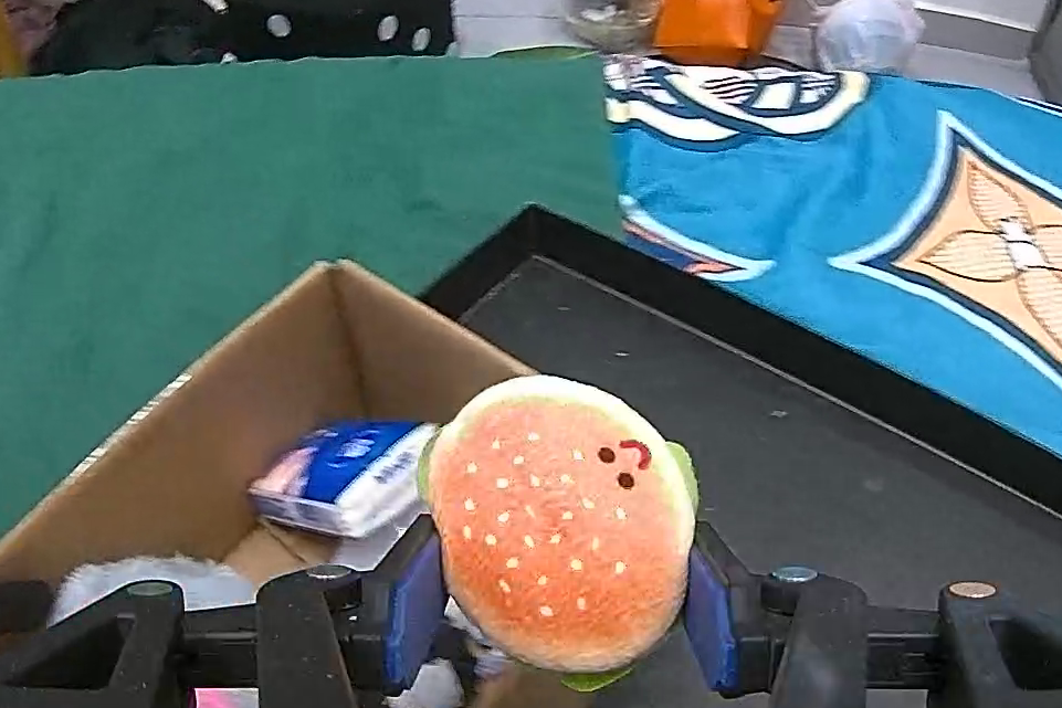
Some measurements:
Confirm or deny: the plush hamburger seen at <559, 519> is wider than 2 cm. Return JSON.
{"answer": true}

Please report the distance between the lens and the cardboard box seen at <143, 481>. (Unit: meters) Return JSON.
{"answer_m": 0.258}

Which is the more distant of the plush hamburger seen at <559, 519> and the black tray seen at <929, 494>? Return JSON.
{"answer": "black tray"}

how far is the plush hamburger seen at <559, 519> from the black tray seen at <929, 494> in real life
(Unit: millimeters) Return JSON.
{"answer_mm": 278}

